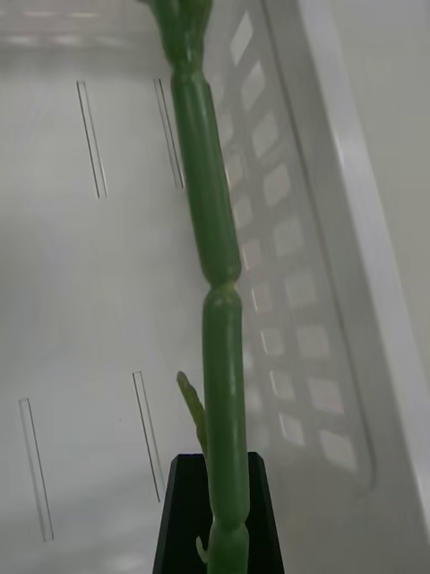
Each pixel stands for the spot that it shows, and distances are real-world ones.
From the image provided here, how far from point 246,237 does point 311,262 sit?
56 millimetres

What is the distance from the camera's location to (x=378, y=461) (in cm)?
13.5

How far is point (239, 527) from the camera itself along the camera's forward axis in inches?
3.01

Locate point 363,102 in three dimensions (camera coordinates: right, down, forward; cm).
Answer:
(11.7, -14.2, 26.8)

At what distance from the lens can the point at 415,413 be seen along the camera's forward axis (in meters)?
0.123

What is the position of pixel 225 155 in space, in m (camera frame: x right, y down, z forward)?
(0.009, -0.078, 0.206)

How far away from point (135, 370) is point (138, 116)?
0.154m

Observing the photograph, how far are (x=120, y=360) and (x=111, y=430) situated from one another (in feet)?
0.124

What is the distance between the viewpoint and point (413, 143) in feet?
0.905

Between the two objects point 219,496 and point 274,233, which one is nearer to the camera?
point 219,496

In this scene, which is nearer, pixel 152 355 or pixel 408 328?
pixel 408 328

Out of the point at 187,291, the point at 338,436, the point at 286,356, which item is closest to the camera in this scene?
the point at 338,436

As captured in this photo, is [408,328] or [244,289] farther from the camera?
[244,289]

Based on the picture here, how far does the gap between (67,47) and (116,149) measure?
0.069 meters

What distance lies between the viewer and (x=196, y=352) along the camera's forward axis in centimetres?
20.5

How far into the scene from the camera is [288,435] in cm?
19.7

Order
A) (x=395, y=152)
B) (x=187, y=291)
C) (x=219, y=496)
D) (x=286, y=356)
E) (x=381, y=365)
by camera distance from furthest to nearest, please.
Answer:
(x=395, y=152)
(x=187, y=291)
(x=286, y=356)
(x=381, y=365)
(x=219, y=496)

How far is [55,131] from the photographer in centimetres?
20.4

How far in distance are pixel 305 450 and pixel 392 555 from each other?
5.6 centimetres

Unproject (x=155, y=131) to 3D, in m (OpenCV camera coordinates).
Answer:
(-0.034, -0.098, 0.218)

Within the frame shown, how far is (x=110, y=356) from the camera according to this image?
0.640 ft

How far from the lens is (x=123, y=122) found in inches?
8.44

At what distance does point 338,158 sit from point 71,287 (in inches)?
5.84
